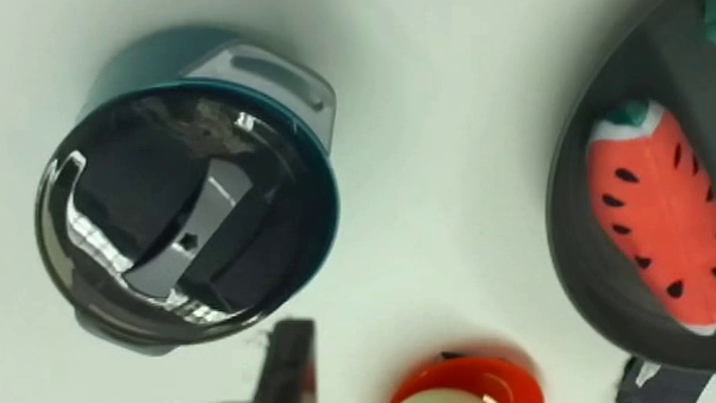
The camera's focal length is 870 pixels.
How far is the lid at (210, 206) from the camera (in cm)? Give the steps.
Actual size ≈ 11.9 cm
Edge pixels: (41, 249), (331, 176)
Size in pixels = sqrt((331 - 41)^2 + (249 - 176)^2) = 299 px
Distance = focal length * actual size / size in pixels = 870 * 11.9 / 299 = 34.6 cm
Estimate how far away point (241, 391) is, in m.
0.52
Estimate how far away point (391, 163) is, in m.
0.45
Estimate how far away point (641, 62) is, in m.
0.42
